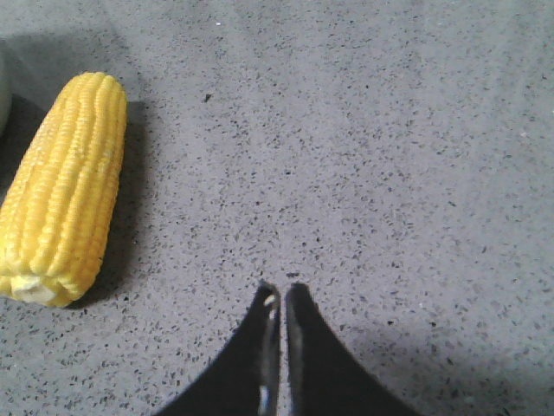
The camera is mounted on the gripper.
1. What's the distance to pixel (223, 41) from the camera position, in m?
0.352 m.
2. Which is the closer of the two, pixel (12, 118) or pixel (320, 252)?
Pixel (320, 252).
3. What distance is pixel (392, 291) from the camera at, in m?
0.197 m.
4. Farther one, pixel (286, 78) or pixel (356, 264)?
Pixel (286, 78).
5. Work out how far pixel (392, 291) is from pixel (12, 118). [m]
0.313 m.
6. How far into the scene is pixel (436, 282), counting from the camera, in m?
0.196 m.
